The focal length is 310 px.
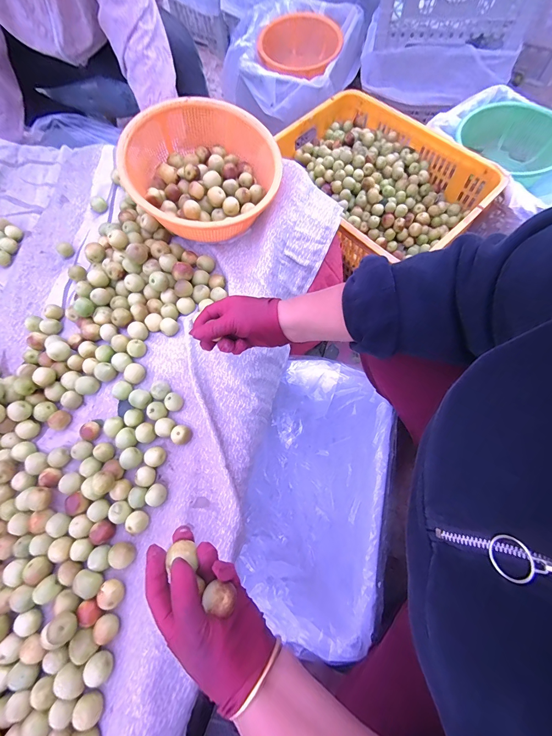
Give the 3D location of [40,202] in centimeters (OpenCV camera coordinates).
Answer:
(-51.6, -36.3, 68.0)

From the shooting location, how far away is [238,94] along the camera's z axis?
40.67 inches

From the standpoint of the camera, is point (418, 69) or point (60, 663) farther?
point (418, 69)

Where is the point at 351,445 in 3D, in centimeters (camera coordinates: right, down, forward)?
(15.5, 16.0, 64.2)

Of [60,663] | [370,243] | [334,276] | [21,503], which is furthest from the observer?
[370,243]

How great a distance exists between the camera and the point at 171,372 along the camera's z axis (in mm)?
501

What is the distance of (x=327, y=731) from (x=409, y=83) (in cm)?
156.1

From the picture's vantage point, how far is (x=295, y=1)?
3.581 ft

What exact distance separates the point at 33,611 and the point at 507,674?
0.514 meters

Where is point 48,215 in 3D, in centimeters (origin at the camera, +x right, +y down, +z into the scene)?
(-48.6, -32.6, 66.3)

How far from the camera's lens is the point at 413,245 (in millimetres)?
836

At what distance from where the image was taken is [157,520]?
43.1 cm

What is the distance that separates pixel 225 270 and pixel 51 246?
0.385 m

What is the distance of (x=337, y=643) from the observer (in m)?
0.438

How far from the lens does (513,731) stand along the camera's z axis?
15.6cm

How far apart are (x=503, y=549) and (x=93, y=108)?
1.554m

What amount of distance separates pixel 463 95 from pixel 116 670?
5.609ft

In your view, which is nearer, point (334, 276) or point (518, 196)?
point (334, 276)

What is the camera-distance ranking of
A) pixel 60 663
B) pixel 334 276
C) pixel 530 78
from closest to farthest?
pixel 60 663
pixel 334 276
pixel 530 78

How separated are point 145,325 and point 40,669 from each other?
0.463 meters

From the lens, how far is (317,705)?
25.1cm

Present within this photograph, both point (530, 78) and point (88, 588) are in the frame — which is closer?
point (88, 588)

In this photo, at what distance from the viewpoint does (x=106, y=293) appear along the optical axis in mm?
535
